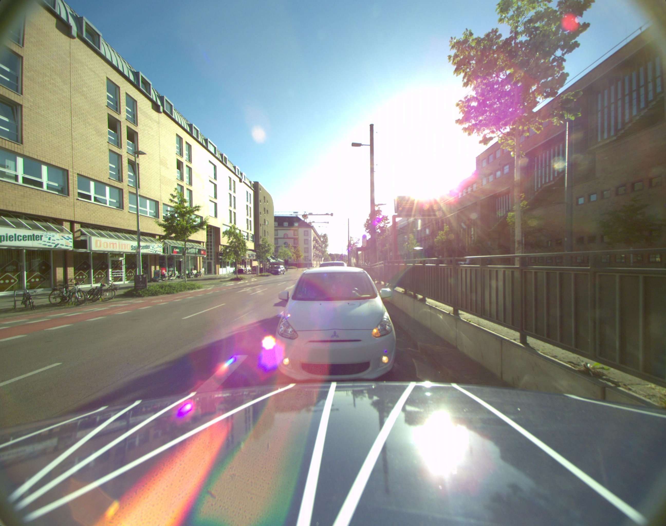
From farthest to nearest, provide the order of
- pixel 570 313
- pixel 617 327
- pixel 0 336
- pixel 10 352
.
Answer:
pixel 0 336, pixel 10 352, pixel 570 313, pixel 617 327

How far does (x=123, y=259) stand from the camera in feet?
66.1

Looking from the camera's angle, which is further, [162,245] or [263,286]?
[162,245]

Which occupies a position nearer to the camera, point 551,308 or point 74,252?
point 551,308

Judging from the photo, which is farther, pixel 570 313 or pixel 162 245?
pixel 162 245

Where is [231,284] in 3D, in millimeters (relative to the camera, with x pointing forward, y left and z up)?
(23091, 10175, -1837)

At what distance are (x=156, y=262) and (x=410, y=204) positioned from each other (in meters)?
25.7

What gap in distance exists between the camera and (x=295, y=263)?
73.7 metres

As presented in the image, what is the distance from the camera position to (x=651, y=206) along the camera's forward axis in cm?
1991

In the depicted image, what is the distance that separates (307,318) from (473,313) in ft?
7.90

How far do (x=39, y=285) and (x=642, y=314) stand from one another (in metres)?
24.0

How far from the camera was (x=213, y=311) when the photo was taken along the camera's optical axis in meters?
8.91

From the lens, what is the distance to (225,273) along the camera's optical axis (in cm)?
3852

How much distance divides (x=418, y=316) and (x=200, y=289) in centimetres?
1802

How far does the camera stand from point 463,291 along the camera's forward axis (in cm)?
360

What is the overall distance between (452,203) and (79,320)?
5998cm

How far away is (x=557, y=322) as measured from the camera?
6.75ft

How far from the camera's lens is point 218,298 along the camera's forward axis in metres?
12.8

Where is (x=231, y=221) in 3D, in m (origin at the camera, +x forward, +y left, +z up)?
(39.52, 17.33, 7.42)

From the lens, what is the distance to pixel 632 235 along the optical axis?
1905 cm

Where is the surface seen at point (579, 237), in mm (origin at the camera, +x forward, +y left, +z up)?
(25830, -27106, 3102)

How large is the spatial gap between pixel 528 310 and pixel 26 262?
2321cm

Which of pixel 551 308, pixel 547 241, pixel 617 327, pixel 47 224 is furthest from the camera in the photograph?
pixel 547 241
